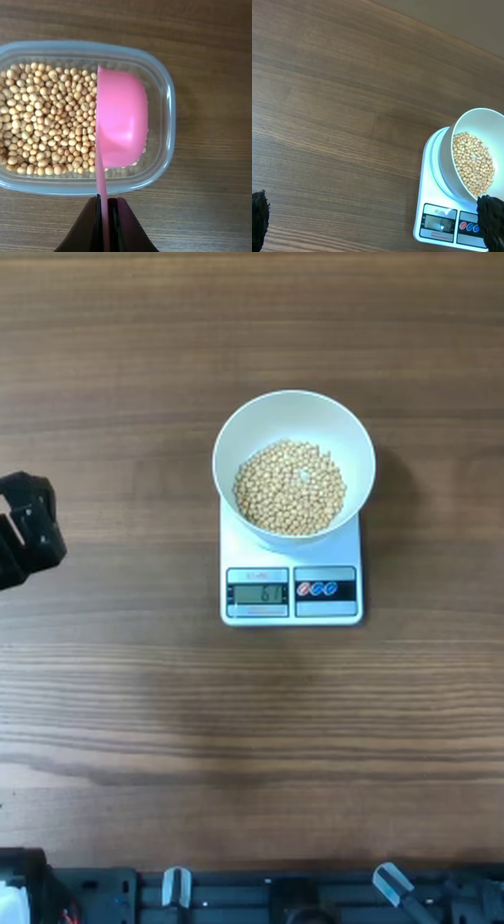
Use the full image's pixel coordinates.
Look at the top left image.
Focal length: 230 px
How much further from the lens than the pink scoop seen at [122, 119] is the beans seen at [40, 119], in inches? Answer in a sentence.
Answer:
The gap is 1.8 in.
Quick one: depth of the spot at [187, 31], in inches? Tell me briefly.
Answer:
Estimated at 10.8 in.
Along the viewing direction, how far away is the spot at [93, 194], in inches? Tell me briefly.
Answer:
Looks like 7.1 in.
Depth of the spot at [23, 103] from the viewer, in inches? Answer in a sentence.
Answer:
It's roughly 7.0 in from the lens.
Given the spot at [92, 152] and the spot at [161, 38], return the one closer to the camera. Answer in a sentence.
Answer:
The spot at [92, 152] is closer.
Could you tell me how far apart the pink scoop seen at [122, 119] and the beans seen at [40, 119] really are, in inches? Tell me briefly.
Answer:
Best guess: 3.2 in.
